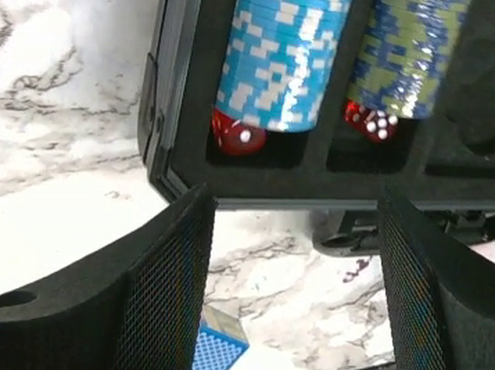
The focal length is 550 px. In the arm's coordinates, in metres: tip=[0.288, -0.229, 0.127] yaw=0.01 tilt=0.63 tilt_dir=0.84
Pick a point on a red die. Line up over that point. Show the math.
Red die: at (239, 139)
Spot straight below the gripper: (235, 128)
Error right in the image ≈ 0.005 m
Error up in the image ≈ -0.011 m
Image right, in the arm's axes = (cos(yaw), sin(yaw)) = (cos(0.01), sin(0.01)) = (1.000, 0.010)
Image up, in the arm's axes = (-sin(yaw), cos(yaw)) = (-0.010, 1.000)
Move = error right · image right + error up · image up = 0.005 · (1.000, 0.010) + (-0.011) · (-0.010, 1.000) = (0.005, -0.011) m
New position = tip + move = (0.288, -0.229) + (0.005, -0.011) = (0.293, -0.240) m
Distance to move = √(0.005² + (-0.011)²) = 0.012 m
Lined up before the move (within 0.02 m)? 0.012 < 0.02, so yes
